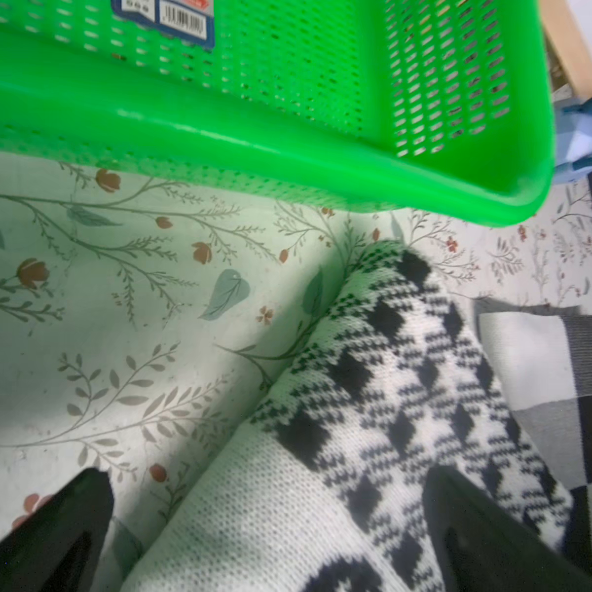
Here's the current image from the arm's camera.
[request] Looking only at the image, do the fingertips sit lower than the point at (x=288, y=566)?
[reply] No.
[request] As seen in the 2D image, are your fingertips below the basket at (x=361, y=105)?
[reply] Yes.
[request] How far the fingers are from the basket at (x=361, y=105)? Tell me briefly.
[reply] Something like 24.6 cm.
